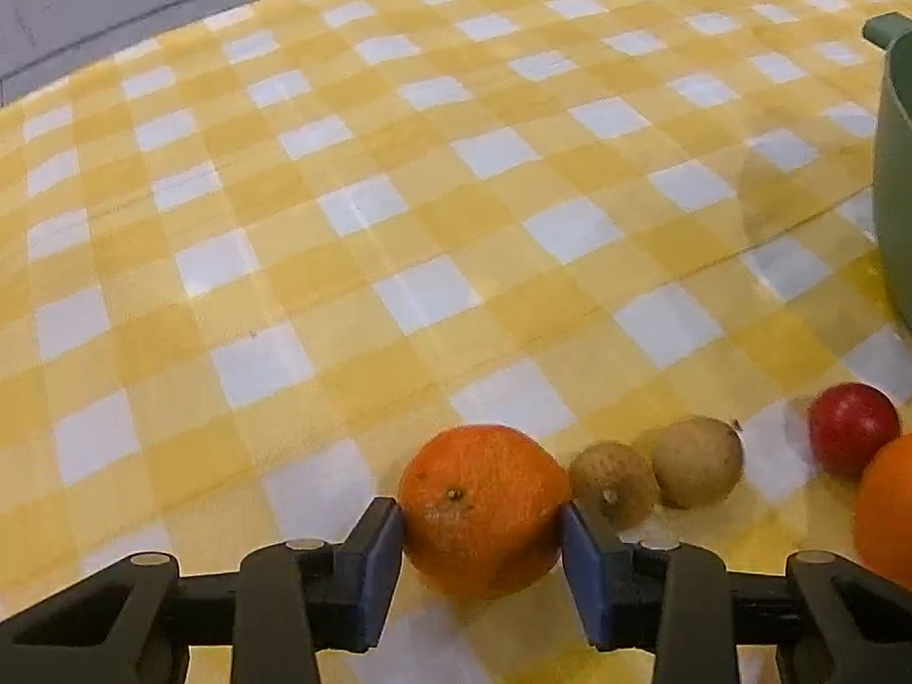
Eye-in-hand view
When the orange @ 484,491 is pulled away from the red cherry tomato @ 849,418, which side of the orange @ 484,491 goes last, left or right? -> Right
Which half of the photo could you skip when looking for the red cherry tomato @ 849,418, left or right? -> Left
